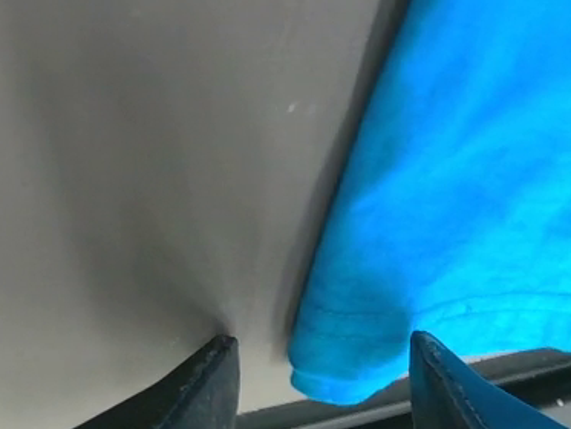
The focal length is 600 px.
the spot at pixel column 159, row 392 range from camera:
4.0 in
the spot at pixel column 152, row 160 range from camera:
4.5 in
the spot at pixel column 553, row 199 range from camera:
6.1 in
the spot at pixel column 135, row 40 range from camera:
4.0 in
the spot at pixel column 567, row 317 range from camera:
7.2 in
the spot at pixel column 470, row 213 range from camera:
5.7 in
